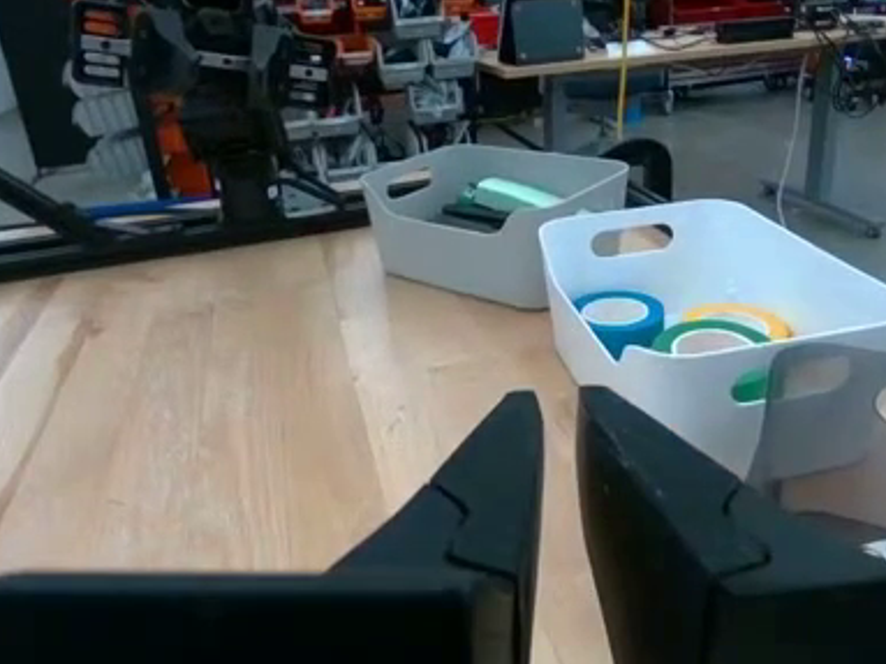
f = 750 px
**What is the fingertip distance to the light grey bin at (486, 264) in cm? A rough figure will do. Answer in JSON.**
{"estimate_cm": 45}

